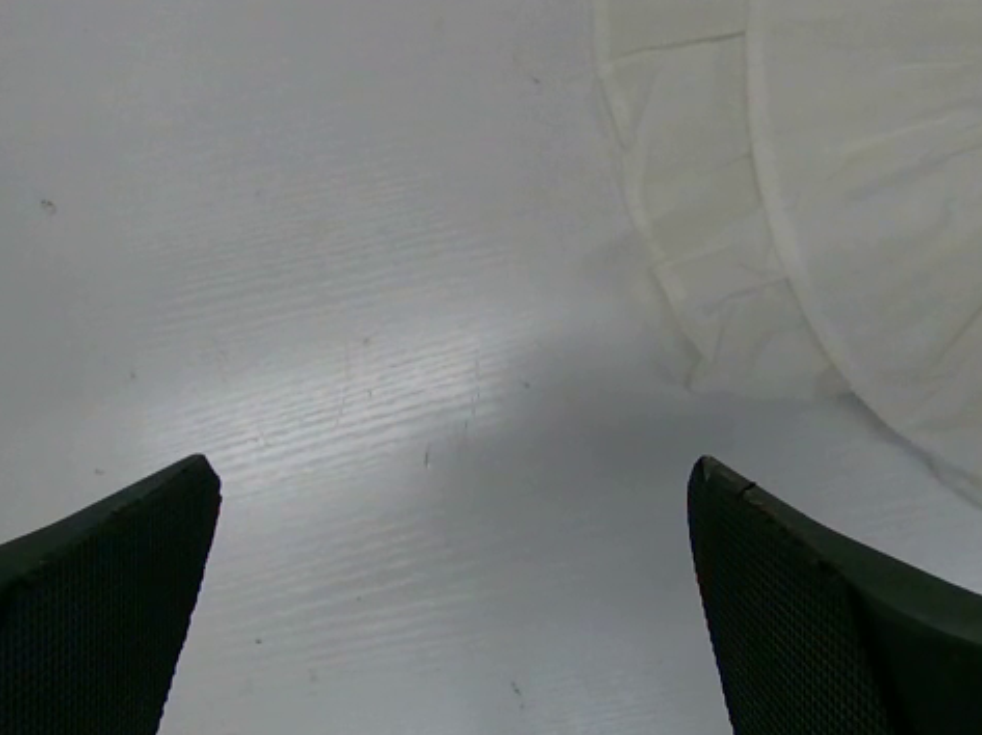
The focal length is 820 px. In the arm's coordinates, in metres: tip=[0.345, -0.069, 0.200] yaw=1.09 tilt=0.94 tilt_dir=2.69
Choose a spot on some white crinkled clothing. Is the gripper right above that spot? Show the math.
White crinkled clothing: at (875, 73)
Spot straight below the gripper: (485, 445)
Offset right in the picture: about 0.158 m
Offset up in the picture: about 0.153 m
Picture right, in the arm's axes = (cos(yaw), sin(yaw)) = (cos(1.09), sin(1.09)) = (0.462, 0.887)
Picture up, in the arm's axes = (-sin(yaw), cos(yaw)) = (-0.887, 0.462)
Move = offset right * picture right + offset up * picture up = 0.158 * (0.462, 0.887) + 0.153 * (-0.887, 0.462) = (-0.063, 0.211) m
New position = tip + move = (0.345, -0.069) + (-0.063, 0.211) = (0.282, 0.142) m
Distance to move = sqrt((-0.063)^2 + 0.211^2) = 0.220 m
Lined up (within 0.02 m)? 0.220 >= 0.02, so no
